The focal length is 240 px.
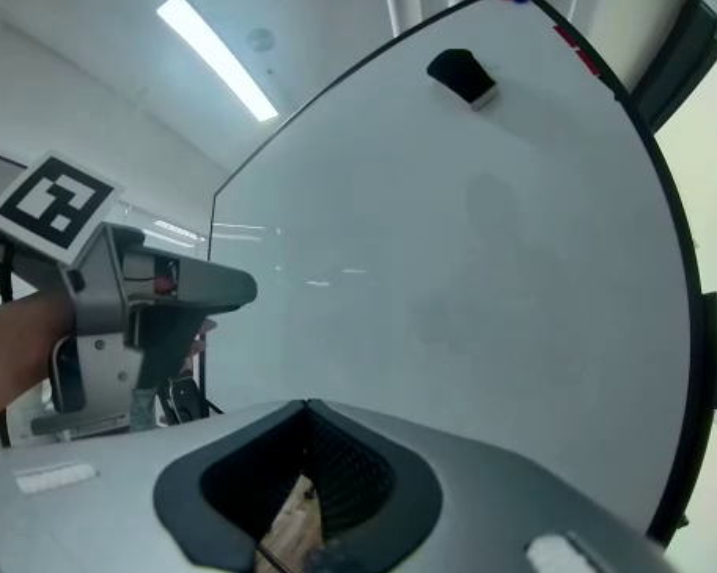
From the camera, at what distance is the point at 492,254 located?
0.952 ft

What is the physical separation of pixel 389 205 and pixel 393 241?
0.06 meters

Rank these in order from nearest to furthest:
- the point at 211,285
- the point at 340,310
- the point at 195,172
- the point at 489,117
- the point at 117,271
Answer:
the point at 117,271 < the point at 211,285 < the point at 489,117 < the point at 340,310 < the point at 195,172

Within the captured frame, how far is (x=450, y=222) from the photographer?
0.32m

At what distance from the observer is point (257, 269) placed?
0.60 m

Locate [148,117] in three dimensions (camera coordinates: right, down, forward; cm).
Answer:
(-220.0, -191.7, 162.5)

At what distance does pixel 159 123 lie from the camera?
1.76m

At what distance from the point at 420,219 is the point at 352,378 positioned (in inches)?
10.90

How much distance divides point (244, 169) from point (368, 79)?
1.720 feet

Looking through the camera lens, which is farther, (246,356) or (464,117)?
(246,356)

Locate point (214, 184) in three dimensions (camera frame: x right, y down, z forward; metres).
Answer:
(-1.885, -1.395, 2.661)

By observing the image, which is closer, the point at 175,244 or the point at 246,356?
the point at 246,356

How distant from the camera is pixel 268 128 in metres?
2.23

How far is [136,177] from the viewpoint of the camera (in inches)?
65.48

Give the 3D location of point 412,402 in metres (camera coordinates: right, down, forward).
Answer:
(0.082, 0.165, 0.330)

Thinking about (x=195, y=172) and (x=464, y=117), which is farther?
(x=195, y=172)

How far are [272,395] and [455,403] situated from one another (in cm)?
41.3

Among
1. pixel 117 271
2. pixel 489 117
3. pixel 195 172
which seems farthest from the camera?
pixel 195 172

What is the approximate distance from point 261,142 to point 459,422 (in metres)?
3.13

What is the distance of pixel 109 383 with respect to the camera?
0.261ft

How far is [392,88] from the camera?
1.264ft

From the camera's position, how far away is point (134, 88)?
1261 millimetres

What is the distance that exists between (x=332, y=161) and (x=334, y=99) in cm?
17.9
